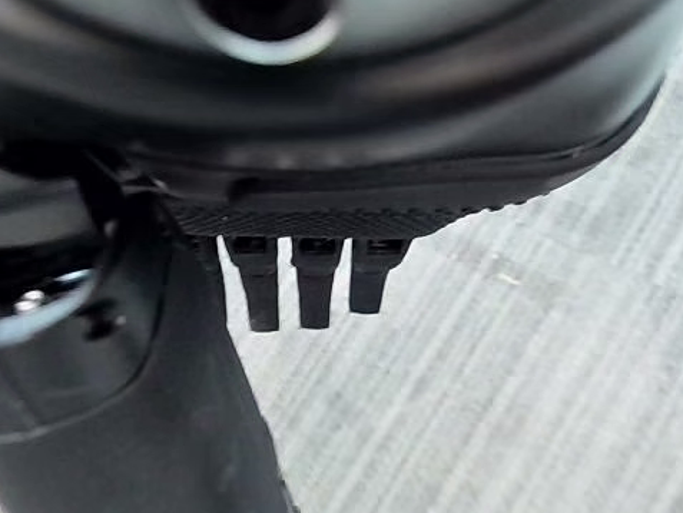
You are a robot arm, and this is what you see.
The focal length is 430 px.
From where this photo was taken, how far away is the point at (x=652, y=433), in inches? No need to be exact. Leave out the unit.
22
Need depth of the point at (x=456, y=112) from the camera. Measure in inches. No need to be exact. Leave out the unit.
2
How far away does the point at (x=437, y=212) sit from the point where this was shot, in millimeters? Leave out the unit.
80
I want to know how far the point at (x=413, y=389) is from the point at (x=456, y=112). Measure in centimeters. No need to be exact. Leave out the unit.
65
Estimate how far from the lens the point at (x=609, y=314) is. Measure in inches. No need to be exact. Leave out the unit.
25
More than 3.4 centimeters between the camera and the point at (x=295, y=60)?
yes
